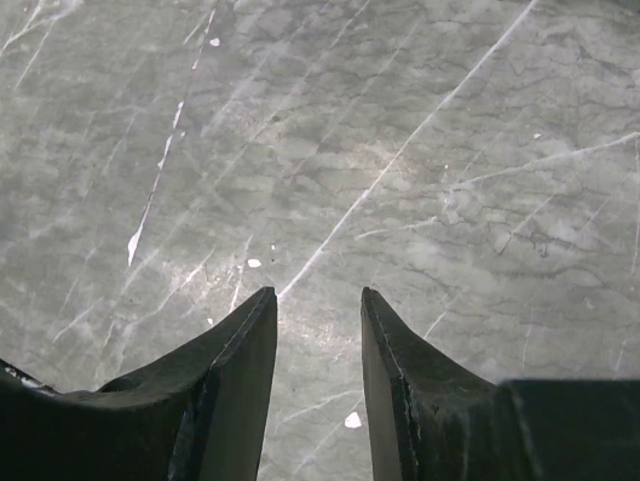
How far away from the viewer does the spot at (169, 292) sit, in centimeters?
About 30 centimeters
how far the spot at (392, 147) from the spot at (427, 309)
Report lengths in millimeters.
About 91 millimeters
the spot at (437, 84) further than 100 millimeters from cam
Yep
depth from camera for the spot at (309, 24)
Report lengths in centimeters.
About 28 centimeters
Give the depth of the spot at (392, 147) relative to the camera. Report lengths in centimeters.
About 26 centimeters
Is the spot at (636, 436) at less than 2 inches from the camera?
Yep
